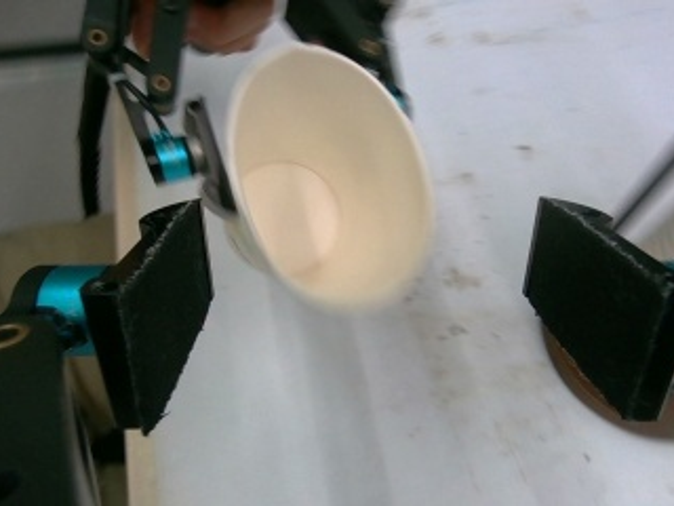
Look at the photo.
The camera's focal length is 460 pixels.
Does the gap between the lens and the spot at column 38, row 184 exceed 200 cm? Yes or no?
No.
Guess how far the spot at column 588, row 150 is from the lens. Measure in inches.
Looks like 12.4 in.
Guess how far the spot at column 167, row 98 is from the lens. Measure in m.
0.152 m, roughly.
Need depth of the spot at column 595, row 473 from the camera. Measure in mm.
214 mm, roughly.
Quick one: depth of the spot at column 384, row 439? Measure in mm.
Maybe 219 mm.
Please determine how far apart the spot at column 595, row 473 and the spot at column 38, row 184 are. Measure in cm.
Approximately 118.1 cm.
